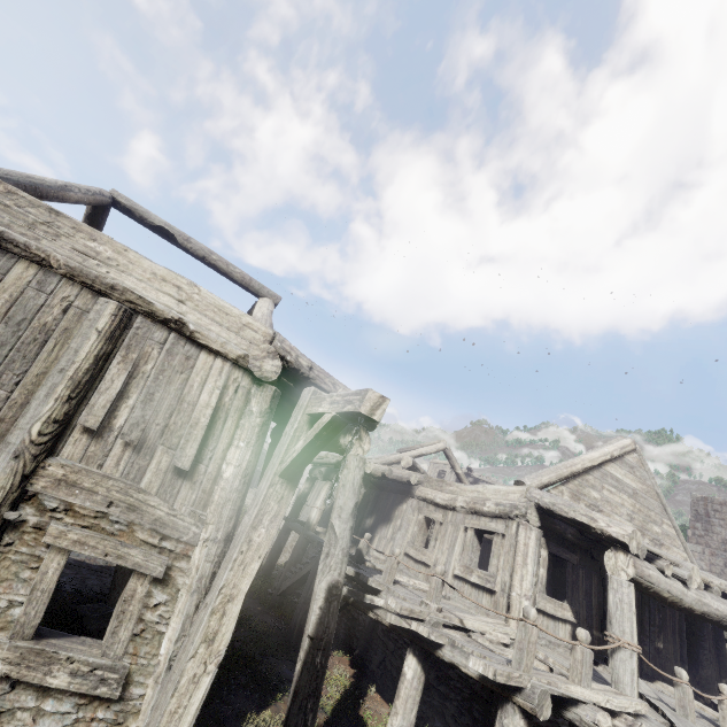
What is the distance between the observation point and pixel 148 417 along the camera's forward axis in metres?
4.98

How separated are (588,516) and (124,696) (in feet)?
26.8

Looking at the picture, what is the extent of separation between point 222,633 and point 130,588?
223 cm

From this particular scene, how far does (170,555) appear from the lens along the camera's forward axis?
480 centimetres

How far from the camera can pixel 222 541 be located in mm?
5055

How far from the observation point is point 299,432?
12.0 feet

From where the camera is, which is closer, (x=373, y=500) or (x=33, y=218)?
(x=33, y=218)

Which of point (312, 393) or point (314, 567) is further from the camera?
point (314, 567)

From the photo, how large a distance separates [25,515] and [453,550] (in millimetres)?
9236

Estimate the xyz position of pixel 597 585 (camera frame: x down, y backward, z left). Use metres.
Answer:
(5.63, -9.31, -5.93)

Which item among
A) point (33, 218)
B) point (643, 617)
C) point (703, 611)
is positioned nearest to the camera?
point (33, 218)

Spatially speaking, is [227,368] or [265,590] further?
[265,590]

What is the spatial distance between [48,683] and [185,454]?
103 inches

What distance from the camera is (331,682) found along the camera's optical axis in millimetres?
8778

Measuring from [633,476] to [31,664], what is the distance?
14034mm

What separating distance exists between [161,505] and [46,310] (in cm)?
288

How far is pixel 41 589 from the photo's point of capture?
4096mm

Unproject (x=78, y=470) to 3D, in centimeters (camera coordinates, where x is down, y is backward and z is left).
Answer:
(130, -447, 346)

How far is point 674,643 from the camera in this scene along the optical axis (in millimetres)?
10429

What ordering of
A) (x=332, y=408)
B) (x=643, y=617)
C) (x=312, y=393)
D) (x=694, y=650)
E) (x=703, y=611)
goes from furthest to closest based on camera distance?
(x=694, y=650), (x=643, y=617), (x=703, y=611), (x=312, y=393), (x=332, y=408)

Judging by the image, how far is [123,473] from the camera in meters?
4.72

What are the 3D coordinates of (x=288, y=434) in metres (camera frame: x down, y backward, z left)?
(0.71, -3.65, 0.74)

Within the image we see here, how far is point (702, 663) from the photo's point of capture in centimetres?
1091
